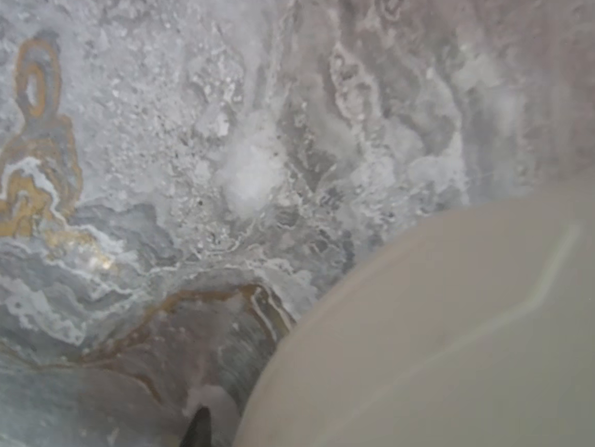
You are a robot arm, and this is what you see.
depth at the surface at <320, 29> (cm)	8.9
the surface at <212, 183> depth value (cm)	8.9
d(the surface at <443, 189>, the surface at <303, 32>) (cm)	5.5
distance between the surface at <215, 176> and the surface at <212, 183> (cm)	0.2
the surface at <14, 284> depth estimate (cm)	8.2
